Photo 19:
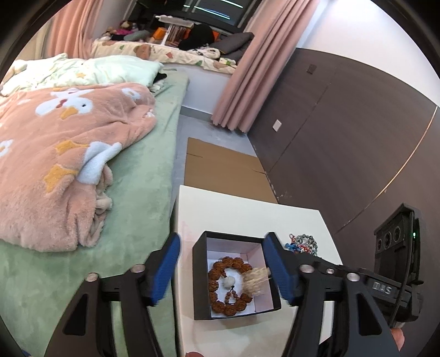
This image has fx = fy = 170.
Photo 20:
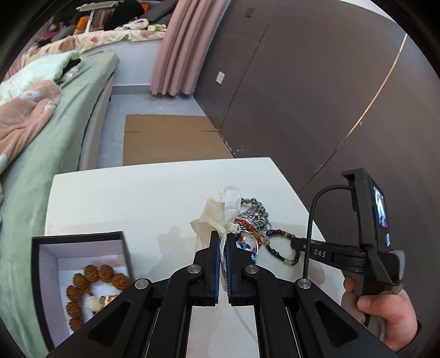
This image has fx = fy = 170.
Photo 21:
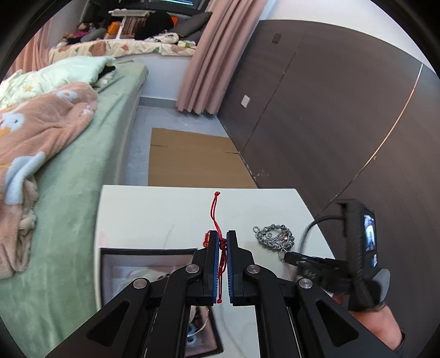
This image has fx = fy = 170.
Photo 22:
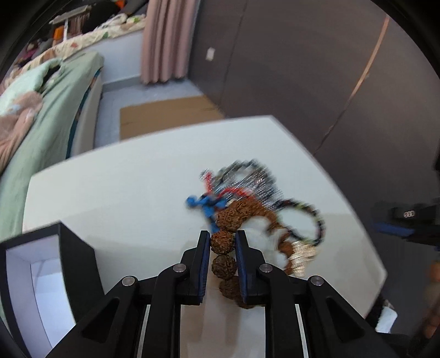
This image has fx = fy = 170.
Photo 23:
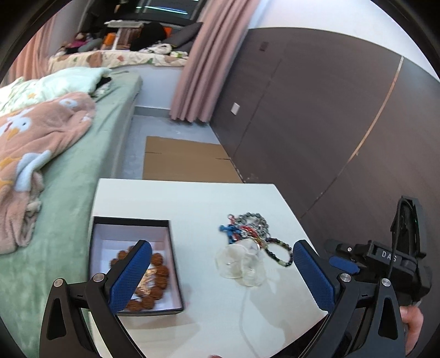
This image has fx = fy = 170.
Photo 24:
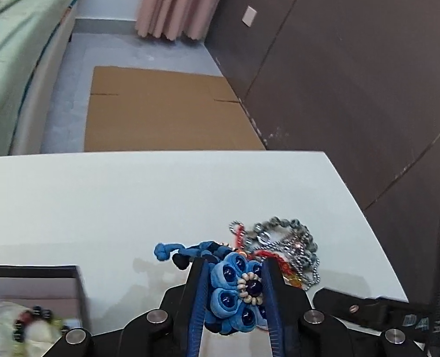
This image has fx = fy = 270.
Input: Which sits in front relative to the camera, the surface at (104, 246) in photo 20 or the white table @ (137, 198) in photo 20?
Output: surface at (104, 246) in photo 20
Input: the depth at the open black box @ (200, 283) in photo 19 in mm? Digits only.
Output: 187
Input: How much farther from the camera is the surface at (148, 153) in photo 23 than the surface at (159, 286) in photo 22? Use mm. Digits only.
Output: 1020
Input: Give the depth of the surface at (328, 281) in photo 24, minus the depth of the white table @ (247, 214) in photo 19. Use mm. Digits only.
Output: -122
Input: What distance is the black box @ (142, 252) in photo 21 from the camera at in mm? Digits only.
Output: 149
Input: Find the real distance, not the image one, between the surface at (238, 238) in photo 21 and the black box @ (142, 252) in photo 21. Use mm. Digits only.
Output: 160
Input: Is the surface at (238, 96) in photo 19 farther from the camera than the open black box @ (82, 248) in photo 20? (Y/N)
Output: Y
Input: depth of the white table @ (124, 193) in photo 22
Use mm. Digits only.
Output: 158
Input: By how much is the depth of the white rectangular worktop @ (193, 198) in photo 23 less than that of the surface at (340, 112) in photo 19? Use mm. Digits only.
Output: 415
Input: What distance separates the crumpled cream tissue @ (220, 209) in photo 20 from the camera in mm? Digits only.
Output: 122
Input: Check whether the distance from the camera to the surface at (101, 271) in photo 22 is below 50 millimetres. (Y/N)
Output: N
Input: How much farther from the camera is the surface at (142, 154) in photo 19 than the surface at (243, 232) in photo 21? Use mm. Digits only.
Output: 79
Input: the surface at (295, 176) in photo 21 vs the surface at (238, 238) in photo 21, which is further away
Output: surface at (295, 176) in photo 21
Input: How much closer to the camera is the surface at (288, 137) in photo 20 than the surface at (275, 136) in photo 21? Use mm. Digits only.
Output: 245
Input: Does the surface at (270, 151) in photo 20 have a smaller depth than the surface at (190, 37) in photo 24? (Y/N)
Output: Y
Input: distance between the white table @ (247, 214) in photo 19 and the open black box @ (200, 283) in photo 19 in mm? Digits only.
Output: 199
